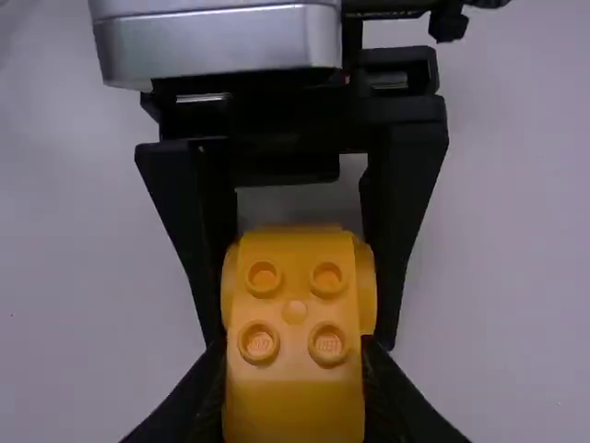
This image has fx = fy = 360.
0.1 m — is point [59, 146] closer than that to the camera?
No
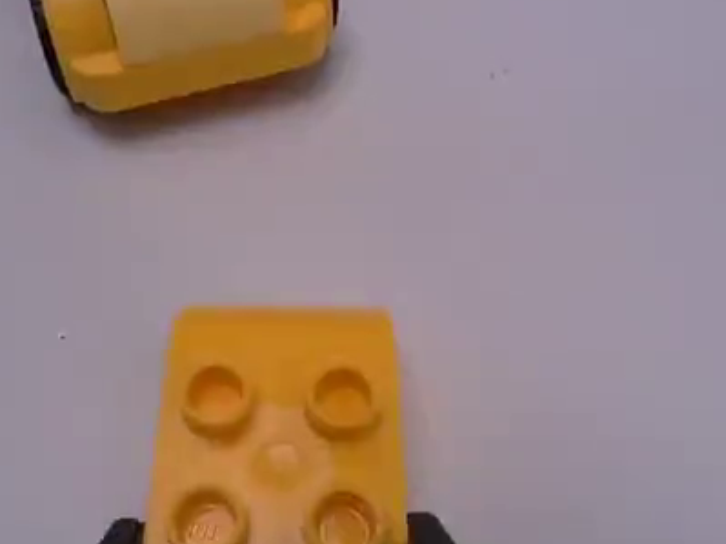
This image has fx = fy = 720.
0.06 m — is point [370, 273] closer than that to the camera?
No
